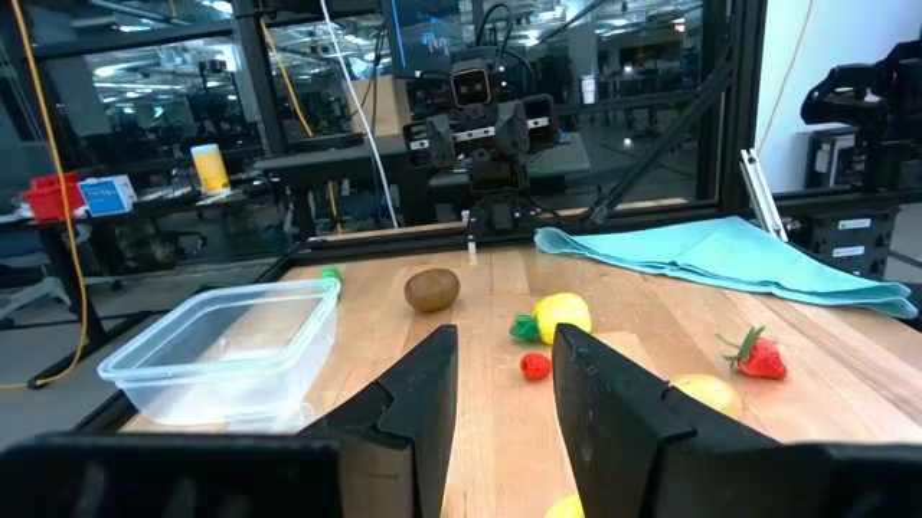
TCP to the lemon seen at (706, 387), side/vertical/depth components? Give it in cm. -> 15.1 to the right, 12.9 down, 16.8 forward
